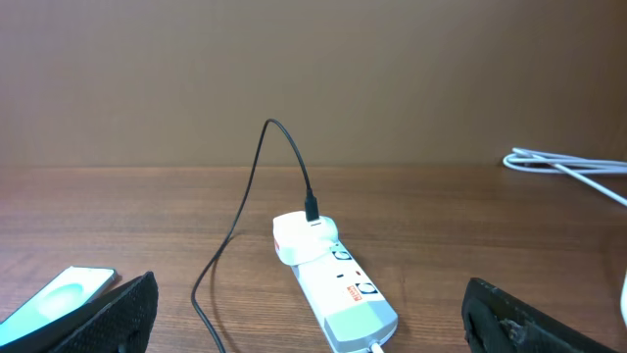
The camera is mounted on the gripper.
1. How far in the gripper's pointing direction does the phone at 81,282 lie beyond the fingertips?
~7.8 inches
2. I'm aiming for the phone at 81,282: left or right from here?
left
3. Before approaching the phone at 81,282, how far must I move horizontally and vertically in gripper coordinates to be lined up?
10.2 inches left, 7.3 inches down
